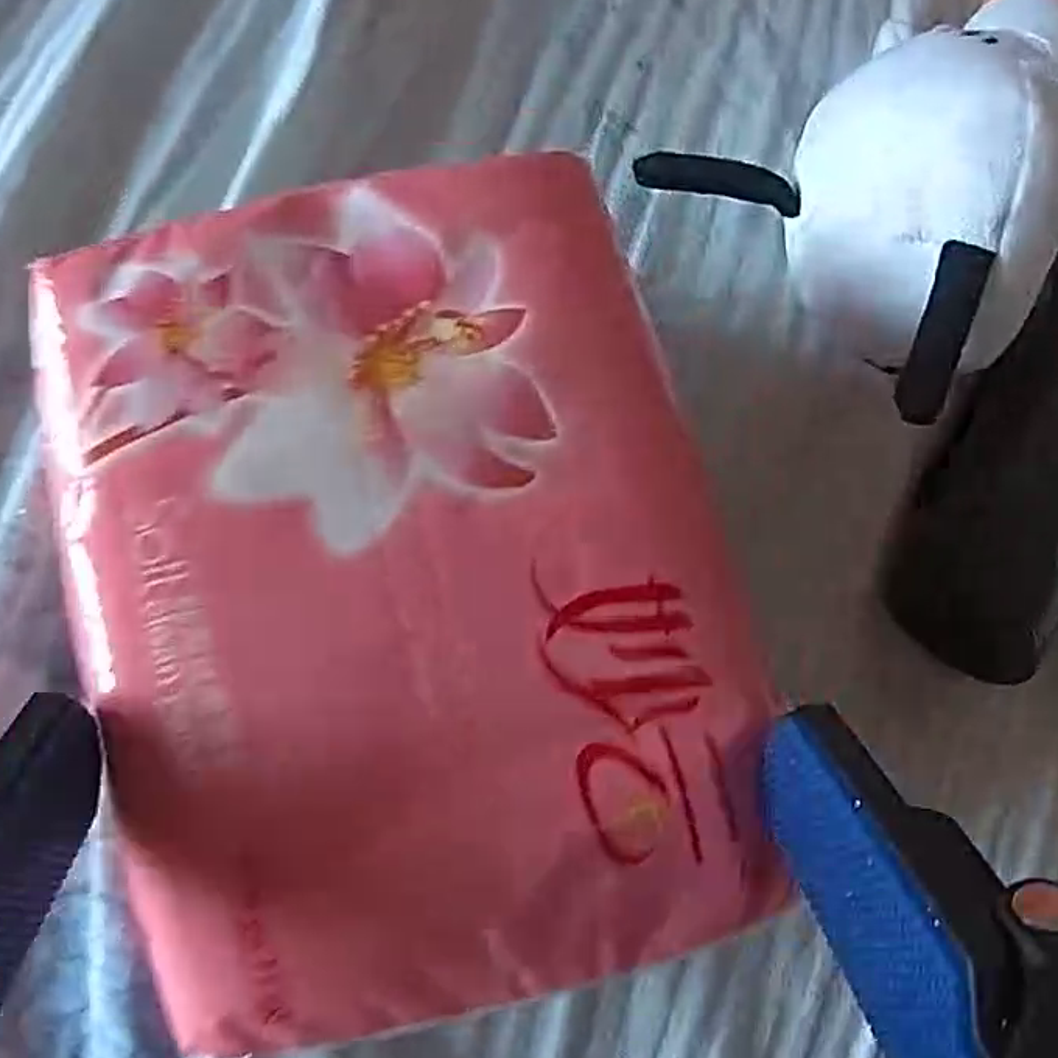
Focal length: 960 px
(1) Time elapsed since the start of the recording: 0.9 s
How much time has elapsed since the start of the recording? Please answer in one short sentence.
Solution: The elapsed time is 0.9 s.
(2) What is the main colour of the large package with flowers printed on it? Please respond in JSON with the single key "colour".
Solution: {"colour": "pink"}
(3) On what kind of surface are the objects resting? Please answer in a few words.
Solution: A shiny, wrinkled, greyish surface
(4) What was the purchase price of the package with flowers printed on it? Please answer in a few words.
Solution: Cannot be determined from the photo
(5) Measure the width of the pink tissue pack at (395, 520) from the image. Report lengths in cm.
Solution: 8.3 cm wide.
